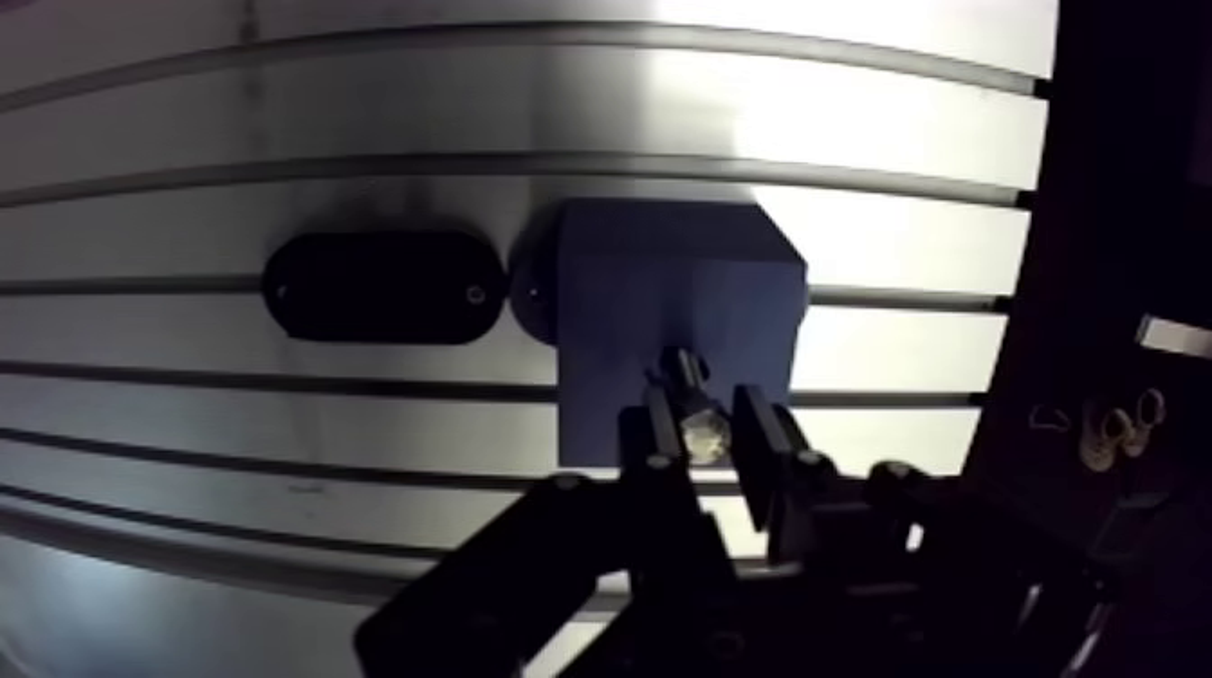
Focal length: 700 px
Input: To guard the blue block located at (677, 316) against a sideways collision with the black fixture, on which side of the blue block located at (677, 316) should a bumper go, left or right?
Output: Left
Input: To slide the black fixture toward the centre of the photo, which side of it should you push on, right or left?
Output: Left
